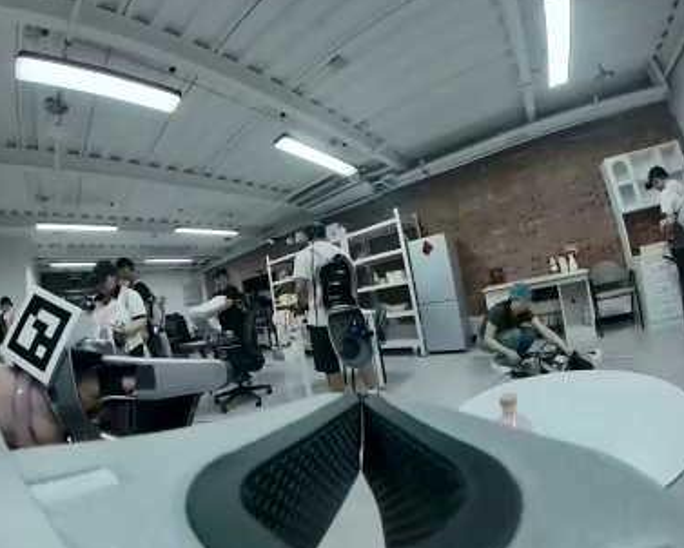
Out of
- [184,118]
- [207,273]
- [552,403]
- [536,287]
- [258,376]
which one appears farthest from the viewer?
[207,273]

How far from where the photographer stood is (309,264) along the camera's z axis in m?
2.178

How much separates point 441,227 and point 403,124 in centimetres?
155.8

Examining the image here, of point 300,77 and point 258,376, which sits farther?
point 258,376

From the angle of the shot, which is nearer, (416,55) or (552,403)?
(552,403)

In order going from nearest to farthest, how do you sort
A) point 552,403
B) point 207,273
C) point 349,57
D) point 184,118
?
point 552,403 < point 349,57 < point 184,118 < point 207,273

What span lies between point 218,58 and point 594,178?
4.123 metres

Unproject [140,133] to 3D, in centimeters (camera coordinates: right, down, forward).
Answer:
(-208.2, -139.6, 231.5)

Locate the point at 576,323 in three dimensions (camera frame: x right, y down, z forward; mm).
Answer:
(2705, 615, 2548)

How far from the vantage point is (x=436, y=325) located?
10.823 feet

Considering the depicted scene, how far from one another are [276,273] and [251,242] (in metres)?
0.810

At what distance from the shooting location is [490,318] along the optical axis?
7.262ft

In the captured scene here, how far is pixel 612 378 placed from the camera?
1.442 ft

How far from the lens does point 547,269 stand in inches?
114.55

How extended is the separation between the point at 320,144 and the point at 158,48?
7.078 feet

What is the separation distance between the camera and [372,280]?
419.7cm

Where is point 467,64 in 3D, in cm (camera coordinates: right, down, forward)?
(114.4, -198.0, 203.6)

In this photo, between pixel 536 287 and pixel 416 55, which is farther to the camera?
pixel 536 287

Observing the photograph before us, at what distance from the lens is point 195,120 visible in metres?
2.375

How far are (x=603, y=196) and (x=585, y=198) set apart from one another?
231mm

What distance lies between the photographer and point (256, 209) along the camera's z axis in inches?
197.60

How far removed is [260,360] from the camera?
285.4cm

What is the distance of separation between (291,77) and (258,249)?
3.908 metres
